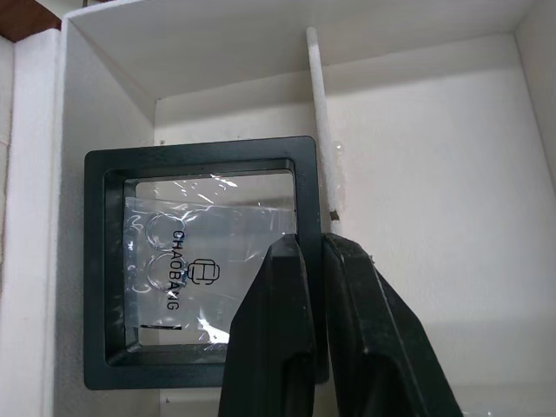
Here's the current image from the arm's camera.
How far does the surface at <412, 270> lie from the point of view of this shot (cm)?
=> Depth: 13.2 centimetres.
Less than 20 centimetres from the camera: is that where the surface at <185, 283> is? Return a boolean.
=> True
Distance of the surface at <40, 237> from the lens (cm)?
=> Roughly 10.7 centimetres.
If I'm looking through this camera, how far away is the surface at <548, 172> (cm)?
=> I'd say 12.5 centimetres.
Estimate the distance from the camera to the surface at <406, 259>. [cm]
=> Approximately 13.3 centimetres.
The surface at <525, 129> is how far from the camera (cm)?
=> Depth: 13.0 centimetres.
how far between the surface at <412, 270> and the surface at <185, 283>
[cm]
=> About 8.5 centimetres apart.
